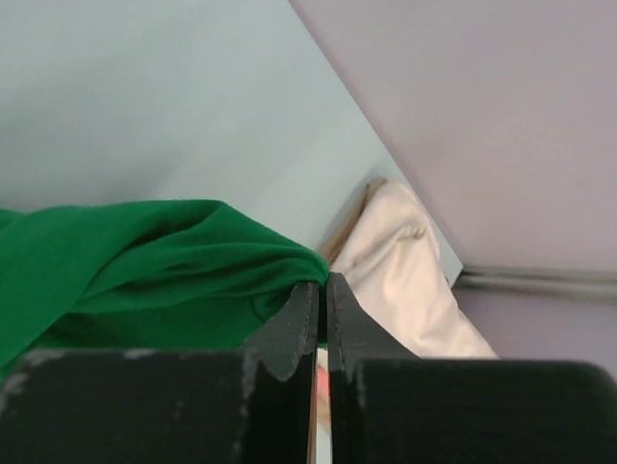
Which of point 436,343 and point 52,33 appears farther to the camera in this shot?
point 436,343

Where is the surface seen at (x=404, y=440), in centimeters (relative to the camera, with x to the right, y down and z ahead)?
(0.7, 1.5, 3.2)

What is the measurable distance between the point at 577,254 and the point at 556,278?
0.184 feet

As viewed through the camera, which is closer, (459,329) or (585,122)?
(585,122)

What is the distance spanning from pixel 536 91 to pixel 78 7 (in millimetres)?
414

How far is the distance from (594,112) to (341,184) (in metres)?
0.258

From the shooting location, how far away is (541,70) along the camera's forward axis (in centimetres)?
39.9

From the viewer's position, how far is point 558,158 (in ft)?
1.489

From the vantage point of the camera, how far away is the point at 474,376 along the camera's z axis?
0.033 metres

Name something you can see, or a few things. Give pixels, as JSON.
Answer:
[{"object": "green cloth", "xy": [131, 269]}]

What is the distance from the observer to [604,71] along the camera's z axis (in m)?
0.369

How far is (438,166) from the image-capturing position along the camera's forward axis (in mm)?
561

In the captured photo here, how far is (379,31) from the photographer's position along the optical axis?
47.0 centimetres

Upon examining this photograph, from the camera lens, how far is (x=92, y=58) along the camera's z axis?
0.393 m

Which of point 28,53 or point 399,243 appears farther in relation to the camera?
point 399,243

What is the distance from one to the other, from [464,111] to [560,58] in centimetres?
11.2

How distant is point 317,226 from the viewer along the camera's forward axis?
502 mm

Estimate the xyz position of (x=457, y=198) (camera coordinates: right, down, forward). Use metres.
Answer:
(0.197, -0.046, 0.585)
